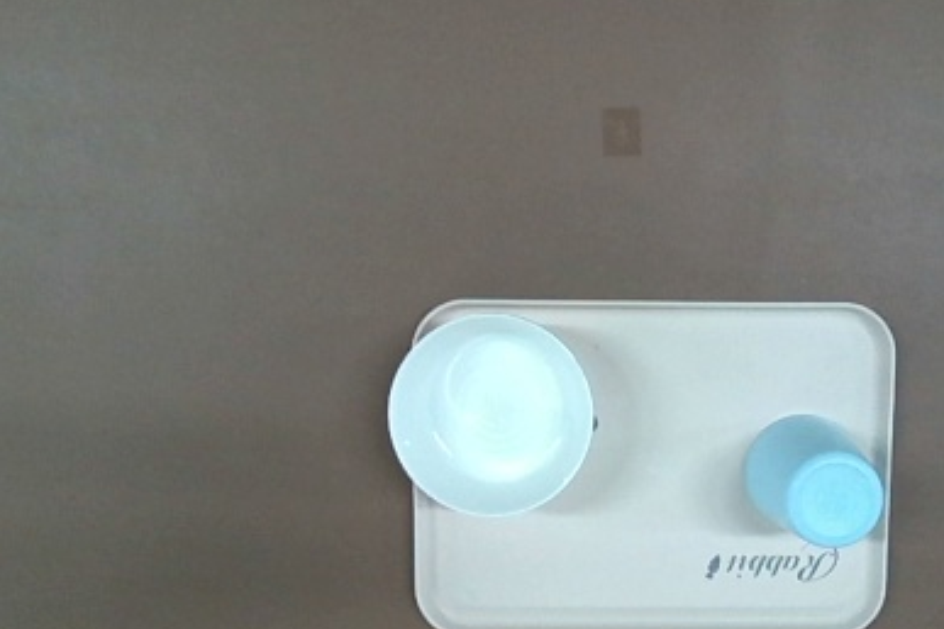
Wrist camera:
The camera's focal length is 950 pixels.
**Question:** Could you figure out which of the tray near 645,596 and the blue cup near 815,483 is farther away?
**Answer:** the tray

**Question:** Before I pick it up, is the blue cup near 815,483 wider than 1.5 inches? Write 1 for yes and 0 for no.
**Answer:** 1

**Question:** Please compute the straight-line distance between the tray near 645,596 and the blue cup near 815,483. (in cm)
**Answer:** approx. 15.4 centimeters

